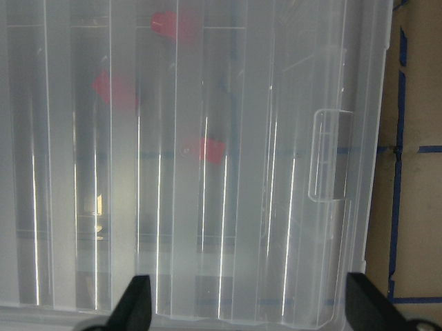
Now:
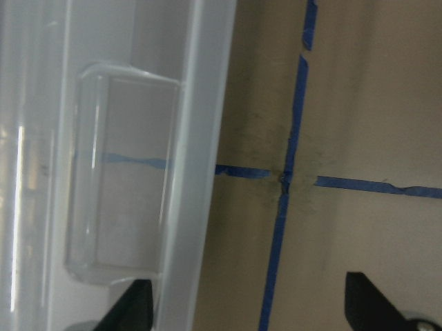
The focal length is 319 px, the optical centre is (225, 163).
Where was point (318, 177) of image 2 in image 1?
[419, 147]
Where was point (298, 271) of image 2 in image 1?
[413, 212]
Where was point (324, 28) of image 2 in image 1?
[413, 51]
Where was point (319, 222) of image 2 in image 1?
[423, 176]
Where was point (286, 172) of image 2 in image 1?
[398, 146]
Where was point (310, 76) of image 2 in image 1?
[407, 82]
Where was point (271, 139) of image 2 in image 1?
[386, 126]
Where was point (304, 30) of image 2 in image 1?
[400, 54]
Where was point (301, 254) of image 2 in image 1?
[414, 199]
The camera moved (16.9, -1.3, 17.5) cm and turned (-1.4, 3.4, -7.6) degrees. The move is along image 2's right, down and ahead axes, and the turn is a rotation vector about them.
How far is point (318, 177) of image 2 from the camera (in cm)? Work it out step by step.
Same point in image 1: (419, 147)
Lens distortion: small
With the camera's turn undone = (419, 147) rotated by (1.4, -3.4, 7.6) degrees = (395, 164)
Shift in x = 395 - 318 = 77 px
Pixels from centre = 395 - 225 = 170 px
Depth = (focal length * move right - pixels from centre * move ahead) / shift = (319 * 16.9 - 170 * 17.5) / 77 = (5391.1 - 2975) / 77 = 2416.1 / 77 = 31.4 cm
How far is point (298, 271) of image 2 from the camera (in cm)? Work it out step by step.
Same point in image 1: (413, 212)
Lens distortion: small
With the camera's turn undone = (413, 212) rotated by (1.4, -3.4, 7.6) degrees = (380, 225)
Shift in x = 380 - 298 = 82 px
Pixels from centre = 380 - 225 = 155 px
Depth = (focal length * move right - pixels from centre * move ahead) / shift = (319 * 16.9 - 155 * 17.5) / 82 = (5391.1 - 2712.5) / 82 = 2678.6 / 82 = 32.7 cm
